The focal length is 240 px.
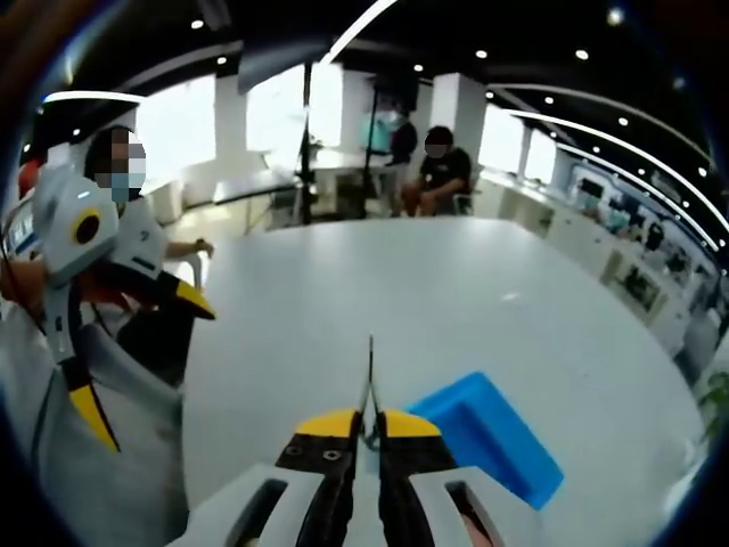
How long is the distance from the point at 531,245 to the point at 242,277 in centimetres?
90.9

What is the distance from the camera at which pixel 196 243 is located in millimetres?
729

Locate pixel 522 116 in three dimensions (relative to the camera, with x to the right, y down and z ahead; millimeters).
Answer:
(3270, -3701, 3301)

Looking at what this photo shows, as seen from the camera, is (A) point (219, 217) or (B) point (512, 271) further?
(A) point (219, 217)

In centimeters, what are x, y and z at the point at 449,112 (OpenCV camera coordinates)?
(118.1, -259.5, 264.0)

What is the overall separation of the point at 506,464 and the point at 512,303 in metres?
0.331

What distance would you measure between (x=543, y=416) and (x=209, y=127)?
4.608m

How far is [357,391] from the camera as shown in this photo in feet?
0.879

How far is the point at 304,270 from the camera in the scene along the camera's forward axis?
18.48 inches

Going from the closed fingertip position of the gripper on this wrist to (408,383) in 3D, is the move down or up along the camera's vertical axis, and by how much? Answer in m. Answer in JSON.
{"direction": "down", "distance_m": 0.052}

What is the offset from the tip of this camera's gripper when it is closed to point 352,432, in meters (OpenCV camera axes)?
(-0.010, -0.009, -0.046)

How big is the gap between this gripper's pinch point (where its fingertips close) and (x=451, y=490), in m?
0.081

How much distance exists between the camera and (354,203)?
8.144 ft

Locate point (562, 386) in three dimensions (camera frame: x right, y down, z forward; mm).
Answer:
(305, 149, 265)

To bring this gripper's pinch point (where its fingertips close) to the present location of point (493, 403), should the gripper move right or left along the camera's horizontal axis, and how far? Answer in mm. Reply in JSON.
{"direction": "right", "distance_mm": 131}

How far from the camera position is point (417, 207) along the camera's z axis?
77.73 inches

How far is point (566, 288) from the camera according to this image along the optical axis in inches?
19.93

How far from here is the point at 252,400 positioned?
24.0cm

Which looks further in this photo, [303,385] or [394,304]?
[394,304]

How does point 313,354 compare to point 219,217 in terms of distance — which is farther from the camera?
point 219,217

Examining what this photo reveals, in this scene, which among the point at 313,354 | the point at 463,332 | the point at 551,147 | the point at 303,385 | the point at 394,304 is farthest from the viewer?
the point at 551,147

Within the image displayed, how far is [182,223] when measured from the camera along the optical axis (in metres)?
2.675

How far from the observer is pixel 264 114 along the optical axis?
110.27 inches

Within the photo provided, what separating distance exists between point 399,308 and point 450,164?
1.804m

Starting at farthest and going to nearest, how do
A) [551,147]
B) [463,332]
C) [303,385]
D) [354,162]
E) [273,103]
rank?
1. [551,147]
2. [273,103]
3. [354,162]
4. [463,332]
5. [303,385]

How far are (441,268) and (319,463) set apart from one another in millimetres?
505

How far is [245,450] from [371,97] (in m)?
2.035
